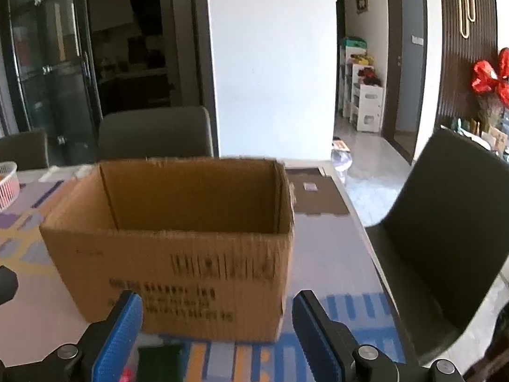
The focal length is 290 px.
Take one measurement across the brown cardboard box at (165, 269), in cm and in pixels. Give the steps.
Real size ≈ 20.0 cm
Edges: (163, 333), (169, 159)
Size in pixels = √((169 − 163)² + (333 − 159)²) = 174 px
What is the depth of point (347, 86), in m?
3.373
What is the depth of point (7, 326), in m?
0.306
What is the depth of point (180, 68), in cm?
146.3
